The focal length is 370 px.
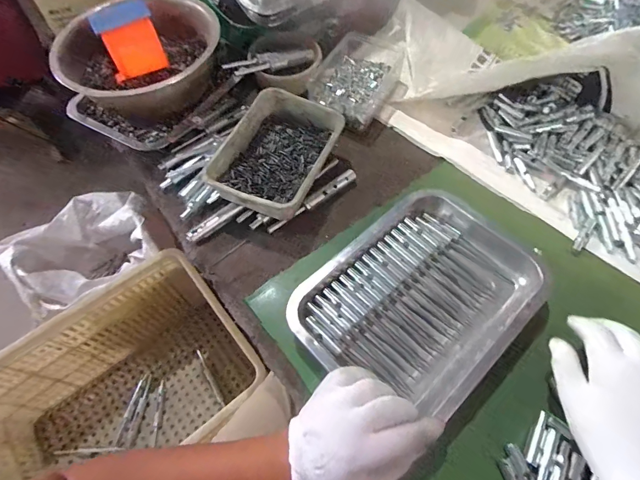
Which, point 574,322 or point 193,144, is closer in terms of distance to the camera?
point 574,322

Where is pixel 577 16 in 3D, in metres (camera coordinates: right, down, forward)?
(0.474, -0.412, 0.684)

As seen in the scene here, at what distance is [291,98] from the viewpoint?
1.693 ft

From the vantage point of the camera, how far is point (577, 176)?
0.51 metres

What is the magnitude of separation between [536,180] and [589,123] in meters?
0.12

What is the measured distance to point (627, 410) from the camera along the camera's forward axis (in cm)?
29.2

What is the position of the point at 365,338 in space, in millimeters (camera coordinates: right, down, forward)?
(48, 105, 400)

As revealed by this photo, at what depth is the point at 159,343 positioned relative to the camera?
957 mm

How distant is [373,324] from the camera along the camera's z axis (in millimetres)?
407

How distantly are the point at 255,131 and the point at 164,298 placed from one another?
580mm

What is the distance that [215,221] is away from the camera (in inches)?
18.60

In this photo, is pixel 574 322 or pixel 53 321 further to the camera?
pixel 53 321

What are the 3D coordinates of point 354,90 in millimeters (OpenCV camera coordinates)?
(53, -231, 573)

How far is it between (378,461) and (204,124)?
0.48 m

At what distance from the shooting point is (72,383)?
899mm

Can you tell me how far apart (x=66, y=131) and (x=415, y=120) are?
4.257ft

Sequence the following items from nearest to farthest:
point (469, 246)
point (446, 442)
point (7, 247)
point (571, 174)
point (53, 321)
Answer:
point (446, 442), point (469, 246), point (571, 174), point (53, 321), point (7, 247)

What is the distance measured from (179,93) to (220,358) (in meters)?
0.70

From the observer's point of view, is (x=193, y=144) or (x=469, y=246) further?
(x=193, y=144)

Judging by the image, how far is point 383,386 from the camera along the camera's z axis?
1.087 feet

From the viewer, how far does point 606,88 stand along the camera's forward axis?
20.36 inches

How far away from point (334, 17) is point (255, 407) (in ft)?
2.15

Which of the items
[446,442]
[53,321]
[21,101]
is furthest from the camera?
[21,101]
